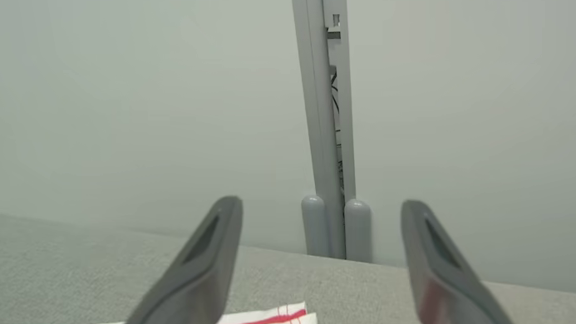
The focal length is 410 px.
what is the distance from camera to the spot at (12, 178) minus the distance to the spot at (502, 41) Approximately 524 millimeters.
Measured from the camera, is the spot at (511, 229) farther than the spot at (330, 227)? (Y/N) N.
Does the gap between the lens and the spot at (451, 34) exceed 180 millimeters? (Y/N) Y.
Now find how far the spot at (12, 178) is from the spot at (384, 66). Approximately 868 millimeters.
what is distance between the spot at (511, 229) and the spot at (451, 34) Approximately 267 millimeters.
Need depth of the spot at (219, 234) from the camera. Approximately 92 millimeters.
